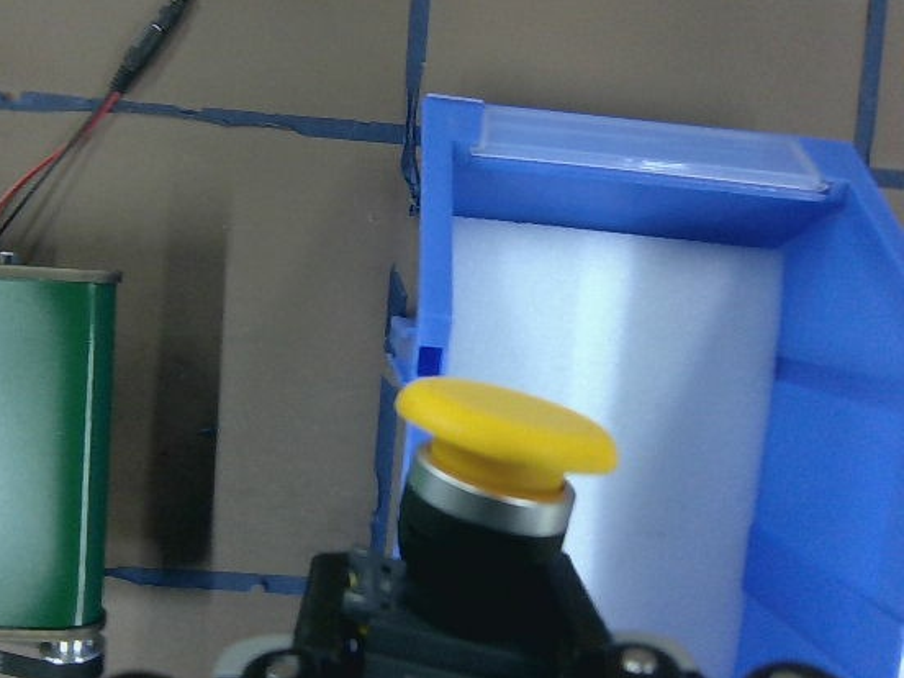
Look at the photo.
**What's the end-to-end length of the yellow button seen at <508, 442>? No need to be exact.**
Approximately 4 centimetres.

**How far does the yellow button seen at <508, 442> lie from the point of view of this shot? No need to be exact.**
I'd estimate 14 centimetres.

